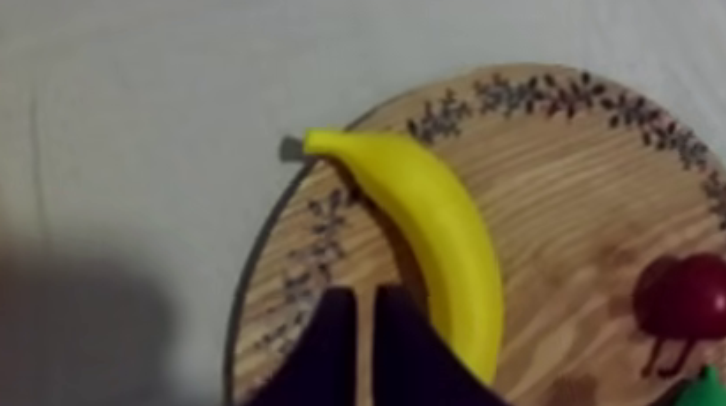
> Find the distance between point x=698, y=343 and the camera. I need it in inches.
Close to 13.9 in.
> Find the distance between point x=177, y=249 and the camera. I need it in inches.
Close to 12.0 in.
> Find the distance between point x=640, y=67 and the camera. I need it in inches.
Close to 15.1 in.
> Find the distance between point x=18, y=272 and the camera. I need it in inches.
Close to 11.3 in.
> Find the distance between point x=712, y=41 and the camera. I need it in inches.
Close to 16.0 in.
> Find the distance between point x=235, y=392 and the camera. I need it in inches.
Close to 11.3 in.
